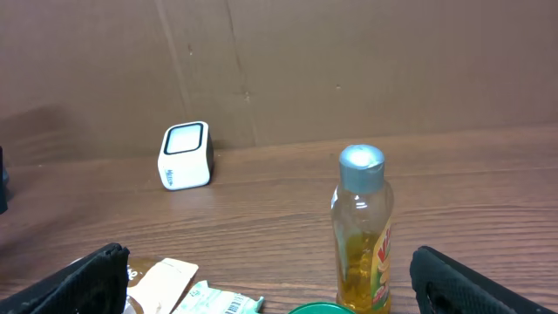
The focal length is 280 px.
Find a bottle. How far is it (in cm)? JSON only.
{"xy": [363, 194], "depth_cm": 19.5}
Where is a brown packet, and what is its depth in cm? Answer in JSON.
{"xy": [159, 276], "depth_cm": 31.2}
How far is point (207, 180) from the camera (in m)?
0.520
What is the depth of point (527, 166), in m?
0.425
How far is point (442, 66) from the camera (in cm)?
52.1
